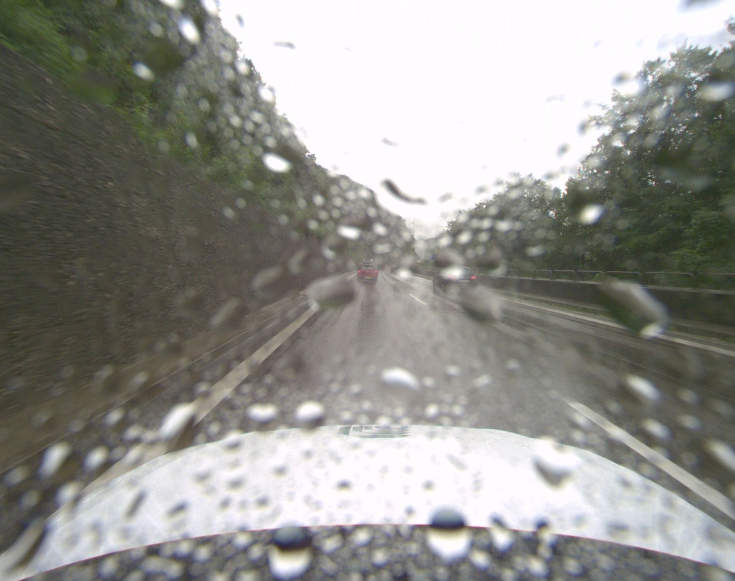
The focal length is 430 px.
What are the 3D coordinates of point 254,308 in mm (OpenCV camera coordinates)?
(-3265, 477, 12530)

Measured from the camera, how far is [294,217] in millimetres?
26356

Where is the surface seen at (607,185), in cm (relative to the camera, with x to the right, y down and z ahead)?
(2124, -925, 3776)

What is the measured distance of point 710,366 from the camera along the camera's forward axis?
6380 millimetres

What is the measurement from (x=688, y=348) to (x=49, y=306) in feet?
31.7

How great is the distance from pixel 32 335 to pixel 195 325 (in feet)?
12.7

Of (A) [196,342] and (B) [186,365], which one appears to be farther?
(A) [196,342]

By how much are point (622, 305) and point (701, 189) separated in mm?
22832

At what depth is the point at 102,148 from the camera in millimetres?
6930

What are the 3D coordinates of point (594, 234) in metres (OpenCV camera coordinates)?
(20.40, -5.03, 38.65)

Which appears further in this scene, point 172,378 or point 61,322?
point 172,378

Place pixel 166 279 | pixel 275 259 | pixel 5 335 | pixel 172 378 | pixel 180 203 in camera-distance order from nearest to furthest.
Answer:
pixel 5 335 → pixel 172 378 → pixel 166 279 → pixel 180 203 → pixel 275 259

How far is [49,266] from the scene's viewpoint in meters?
4.94

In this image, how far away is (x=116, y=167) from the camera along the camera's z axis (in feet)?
23.1

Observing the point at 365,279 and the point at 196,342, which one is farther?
the point at 365,279

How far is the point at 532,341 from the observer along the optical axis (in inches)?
335

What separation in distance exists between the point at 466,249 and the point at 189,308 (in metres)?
63.8

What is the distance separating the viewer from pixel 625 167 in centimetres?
3591

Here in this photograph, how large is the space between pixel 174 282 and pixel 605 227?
38.9 metres

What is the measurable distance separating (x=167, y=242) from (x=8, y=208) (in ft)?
11.9

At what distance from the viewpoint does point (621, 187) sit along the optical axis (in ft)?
124

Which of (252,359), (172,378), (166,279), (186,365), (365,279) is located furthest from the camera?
(365,279)

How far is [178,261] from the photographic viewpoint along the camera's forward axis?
27.6 feet
